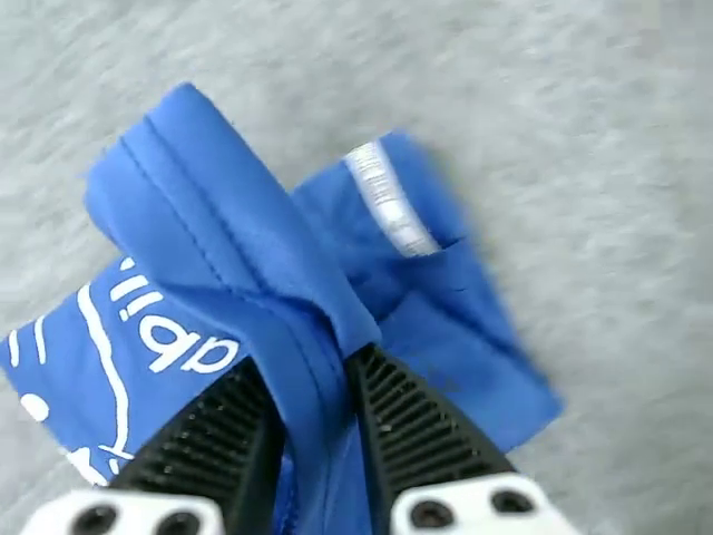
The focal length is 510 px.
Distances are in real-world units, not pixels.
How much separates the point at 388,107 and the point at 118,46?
140mm

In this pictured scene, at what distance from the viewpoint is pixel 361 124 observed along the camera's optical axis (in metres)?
0.254

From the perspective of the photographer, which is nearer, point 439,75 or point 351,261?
point 351,261

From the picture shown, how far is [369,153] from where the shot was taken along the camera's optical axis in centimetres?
21.2

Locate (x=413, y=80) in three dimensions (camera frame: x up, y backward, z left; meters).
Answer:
(0.093, -0.261, -0.037)

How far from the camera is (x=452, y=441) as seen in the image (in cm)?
8.9

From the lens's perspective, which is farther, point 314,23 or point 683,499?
point 314,23

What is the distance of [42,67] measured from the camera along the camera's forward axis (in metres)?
0.253

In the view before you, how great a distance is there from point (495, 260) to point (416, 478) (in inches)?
6.84

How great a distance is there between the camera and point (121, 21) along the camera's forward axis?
0.852 feet

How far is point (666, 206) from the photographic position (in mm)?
251

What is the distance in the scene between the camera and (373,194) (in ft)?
0.688

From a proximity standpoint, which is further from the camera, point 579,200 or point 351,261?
point 579,200

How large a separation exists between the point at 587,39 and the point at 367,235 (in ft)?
0.565

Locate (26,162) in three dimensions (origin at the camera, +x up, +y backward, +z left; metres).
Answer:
(0.048, -0.242, 0.151)

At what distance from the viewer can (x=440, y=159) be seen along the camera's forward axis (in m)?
0.252

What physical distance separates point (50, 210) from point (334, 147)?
5.39 inches
